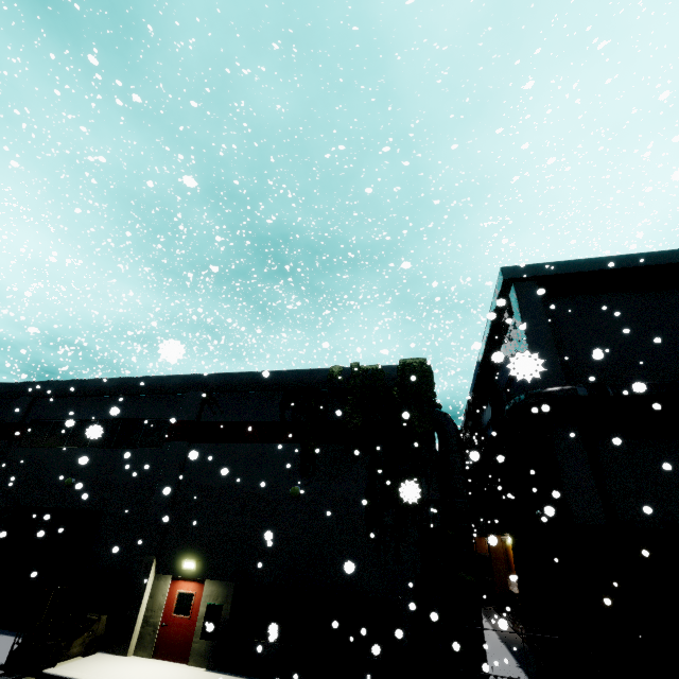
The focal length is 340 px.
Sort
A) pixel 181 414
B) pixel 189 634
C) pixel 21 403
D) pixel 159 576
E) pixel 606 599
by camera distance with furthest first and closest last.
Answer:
pixel 21 403, pixel 181 414, pixel 159 576, pixel 189 634, pixel 606 599

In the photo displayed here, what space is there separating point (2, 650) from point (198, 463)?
823 centimetres

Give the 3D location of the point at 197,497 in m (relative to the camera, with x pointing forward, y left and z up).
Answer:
(14.45, 6.03, -6.71)

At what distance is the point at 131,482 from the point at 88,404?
5811 mm

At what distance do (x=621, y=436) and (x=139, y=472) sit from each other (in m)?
19.9

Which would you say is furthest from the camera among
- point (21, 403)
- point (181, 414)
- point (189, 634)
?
point (21, 403)

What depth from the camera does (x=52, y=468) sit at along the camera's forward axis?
16.9 m

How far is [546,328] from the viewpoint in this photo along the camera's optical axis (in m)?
14.5

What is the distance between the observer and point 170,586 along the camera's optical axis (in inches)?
512

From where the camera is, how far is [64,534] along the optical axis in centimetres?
1530

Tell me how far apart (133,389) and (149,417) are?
79.5 inches

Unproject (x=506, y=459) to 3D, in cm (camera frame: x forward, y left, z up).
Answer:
(2127, -1047, -754)

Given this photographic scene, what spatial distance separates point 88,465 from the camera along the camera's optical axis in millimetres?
16469

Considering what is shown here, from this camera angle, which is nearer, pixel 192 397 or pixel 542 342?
pixel 542 342

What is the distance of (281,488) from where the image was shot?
45.4 feet

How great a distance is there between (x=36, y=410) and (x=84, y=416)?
359 centimetres

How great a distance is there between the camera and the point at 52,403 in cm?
1903

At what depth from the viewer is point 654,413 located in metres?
12.5

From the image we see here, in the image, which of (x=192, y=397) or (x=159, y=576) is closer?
(x=159, y=576)

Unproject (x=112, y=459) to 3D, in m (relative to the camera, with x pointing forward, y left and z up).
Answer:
(16.31, 10.88, -5.79)

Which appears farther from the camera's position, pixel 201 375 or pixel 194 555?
pixel 201 375

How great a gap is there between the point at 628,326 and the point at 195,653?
67.9 ft

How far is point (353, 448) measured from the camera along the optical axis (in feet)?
44.7
